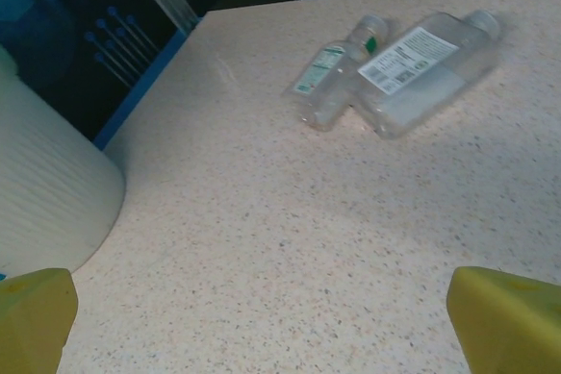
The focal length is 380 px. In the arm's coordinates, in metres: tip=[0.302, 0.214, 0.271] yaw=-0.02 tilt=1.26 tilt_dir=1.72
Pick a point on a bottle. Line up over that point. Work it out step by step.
Bottle: pixel (442, 56)
Where the gripper would land: below the image
Offset right in the image ≈ 0.109 m
Offset up in the image ≈ 0.283 m
Image right, in the arm's axes = (cos(yaw), sin(yaw)) = (cos(-0.02), sin(-0.02)) = (1.000, -0.020)
Image up, in the arm's axes = (-sin(yaw), cos(yaw)) = (0.020, 1.000)
Move = offset right × image right + offset up × image up = 0.109 × (1.000, -0.020) + 0.283 × (0.020, 1.000) = (0.115, 0.281) m
Goal = tip + move = (0.302, 0.214) + (0.115, 0.281) = (0.417, 0.495) m
Length of the move = √(0.115² + 0.281²) = 0.304 m
Already lined up (within 0.02 m)? 0.304 ≥ 0.02, so no
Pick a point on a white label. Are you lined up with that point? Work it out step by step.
White label: pixel (420, 49)
Where the gripper would land: below the image
Offset right in the image ≈ 0.096 m
Offset up in the image ≈ 0.307 m
Image right, in the arm's axes = (cos(yaw), sin(yaw)) = (cos(-0.02), sin(-0.02)) = (1.000, -0.020)
Image up, in the arm's axes = (-sin(yaw), cos(yaw)) = (0.020, 1.000)
Move = offset right × image right + offset up × image up = 0.096 × (1.000, -0.020) + 0.307 × (0.020, 1.000) = (0.102, 0.305) m
Goal = tip + move = (0.302, 0.214) + (0.102, 0.305) = (0.404, 0.519) m
Length of the move = √(0.102² + 0.305²) = 0.322 m
Lined up (within 0.02 m)? 0.322 ≥ 0.02, so no
